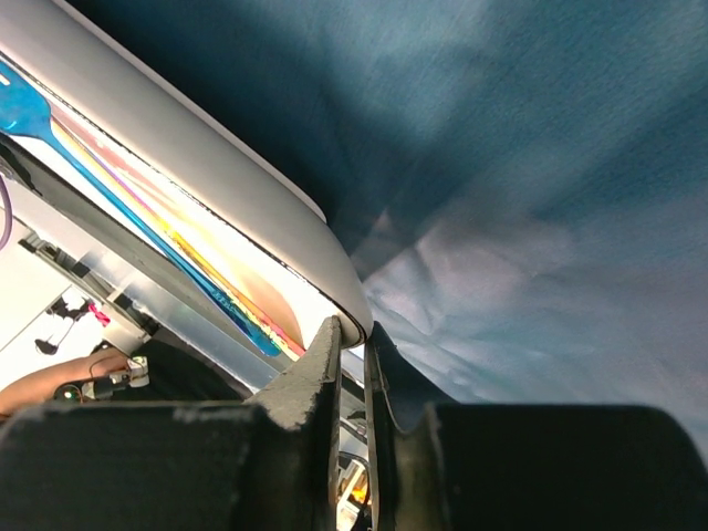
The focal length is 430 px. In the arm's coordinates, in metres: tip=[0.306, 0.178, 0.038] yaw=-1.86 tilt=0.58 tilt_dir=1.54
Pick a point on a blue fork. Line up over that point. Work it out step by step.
Blue fork: at (28, 104)
Going straight down, the gripper lands at: (397, 262)
Offset right in the picture ≈ -0.168 m
Offset up in the picture ≈ 0.020 m
Picture right, in the arm's axes = (cos(yaw), sin(yaw)) = (cos(-1.86), sin(-1.86)) = (-0.285, -0.958)
Picture up, in the arm's axes = (-sin(yaw), cos(yaw)) = (0.958, -0.285)
Move = offset right × picture right + offset up × picture up = -0.168 × (-0.285, -0.958) + 0.020 × (0.958, -0.285) = (0.067, 0.155) m
Goal = tip + move = (0.306, 0.178) + (0.067, 0.155) = (0.373, 0.333) m
Length of the move = √(0.067² + 0.155²) = 0.169 m
Lined up before the move (within 0.02 m)? 0.169 ≥ 0.02, so no
